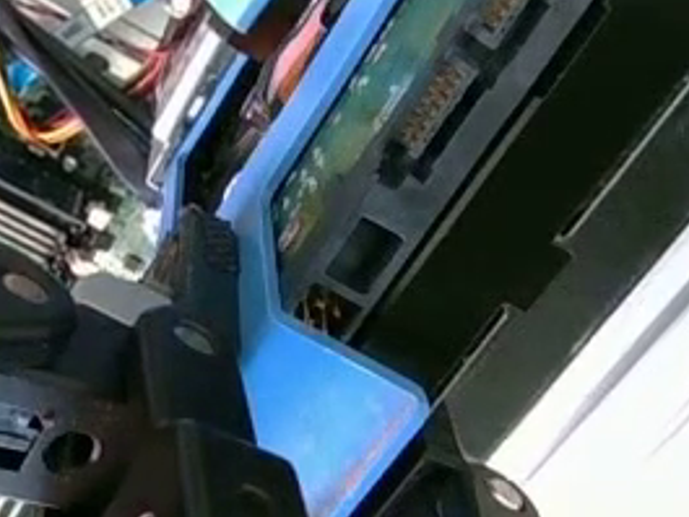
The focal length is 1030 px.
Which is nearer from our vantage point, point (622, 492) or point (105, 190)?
point (105, 190)

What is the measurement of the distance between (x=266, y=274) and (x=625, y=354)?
1.110 feet

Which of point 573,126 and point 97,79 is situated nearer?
point 573,126

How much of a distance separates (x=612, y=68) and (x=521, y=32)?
0.039 feet

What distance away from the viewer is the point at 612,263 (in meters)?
0.230

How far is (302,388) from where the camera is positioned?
0.130 m

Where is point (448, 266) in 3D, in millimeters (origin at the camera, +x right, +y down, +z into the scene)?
(13, 1, 140)

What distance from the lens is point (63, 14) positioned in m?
0.359

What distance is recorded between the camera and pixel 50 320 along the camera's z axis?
10.3 centimetres

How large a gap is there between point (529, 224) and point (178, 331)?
0.049 metres

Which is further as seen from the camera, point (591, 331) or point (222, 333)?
point (591, 331)

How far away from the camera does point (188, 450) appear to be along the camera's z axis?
0.087 m

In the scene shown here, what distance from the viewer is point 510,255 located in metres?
0.139

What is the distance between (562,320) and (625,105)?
0.350 feet

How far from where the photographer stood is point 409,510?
0.415 feet

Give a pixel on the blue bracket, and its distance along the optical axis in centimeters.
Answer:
(352, 393), 13.0 centimeters

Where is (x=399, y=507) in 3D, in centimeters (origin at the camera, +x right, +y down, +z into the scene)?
(0.7, 3.1, 12.8)

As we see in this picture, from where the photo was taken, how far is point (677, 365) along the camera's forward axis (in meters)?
0.454
